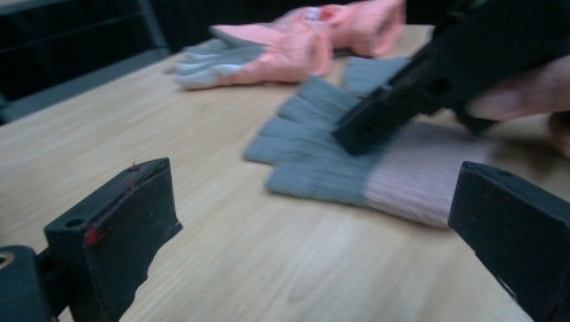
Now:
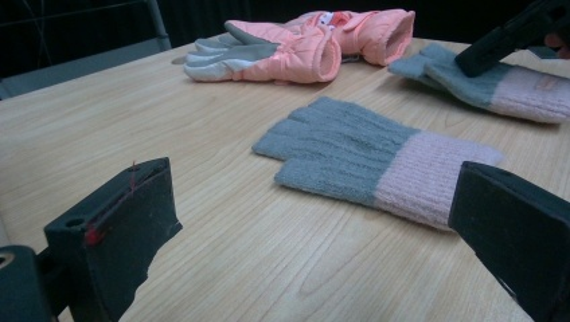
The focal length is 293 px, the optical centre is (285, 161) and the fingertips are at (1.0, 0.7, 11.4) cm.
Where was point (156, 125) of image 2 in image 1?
[150, 137]
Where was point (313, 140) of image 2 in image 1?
[303, 141]
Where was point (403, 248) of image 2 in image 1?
[395, 247]
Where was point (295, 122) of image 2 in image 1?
[284, 124]
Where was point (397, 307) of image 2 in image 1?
[389, 306]
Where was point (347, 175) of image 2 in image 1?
[336, 175]
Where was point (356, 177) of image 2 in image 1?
[346, 177]
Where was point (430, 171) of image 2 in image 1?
[421, 166]
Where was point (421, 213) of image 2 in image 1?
[414, 212]
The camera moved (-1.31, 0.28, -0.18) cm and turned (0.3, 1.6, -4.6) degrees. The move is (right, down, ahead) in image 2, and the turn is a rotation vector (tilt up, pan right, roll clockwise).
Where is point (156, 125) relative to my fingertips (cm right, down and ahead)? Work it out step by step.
In image 1: (150, 137)
Lens distortion: small
With the camera's turn undone = (150, 137) rotated by (-0.3, -1.6, 4.6) degrees = (142, 127)
Disparity in x = 142 - 156 = -14 px
Pixels from centre = 142 - 285 = -143 px
Depth = (focal length · move right - pixels from centre · move ahead) / disparity = (293 · (-1.31) - (-143) · (-0.18)) / (-14) = (-383.83 - 25.74) / (-14) = -409.57 / (-14) = 29.3 cm
Right of the camera = (x - centre x) · depth / focal length = (156 - 285) · 29.3 / 293 = -12.9 cm
Down from the camera = (y - centre y) · depth / focal length = (125 - 161) · 29.3 / 293 = -3.6 cm
From the fingertips = (right, down, depth) - fingertips = (-12.9, -3.6, 29.3) - (1.0, 0.7, 11.4) = (-13.9, -4.3, 17.9) cm
Between the fingers? no
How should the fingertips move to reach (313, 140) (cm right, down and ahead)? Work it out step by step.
In image 1: (303, 141)
Lens distortion: small
With the camera's turn undone = (303, 141) rotated by (-0.3, -1.6, 4.6) degrees = (296, 144)
Disparity in x = 296 - 313 = -17 px
Pixels from centre = 296 - 285 = 11 px
Depth = (focal length · move right - pixels from centre · move ahead) / disparity = (293 · (-1.31) - 11 · (-0.18)) / (-17) = (-383.83 - (-1.98)) / (-17) = -381.85 / (-17) = 22.5 cm
Right of the camera = (x - centre x) · depth / focal length = (313 - 285) · 22.5 / 293 = 2.2 cm
Down from the camera = (y - centre y) · depth / focal length = (140 - 161) · 22.5 / 293 = -1.6 cm
From the fingertips = (right, down, depth) - fingertips = (2.2, -1.6, 22.5) - (1.0, 0.7, 11.4) = (1.2, -2.3, 11.1) cm
Between the fingers? no
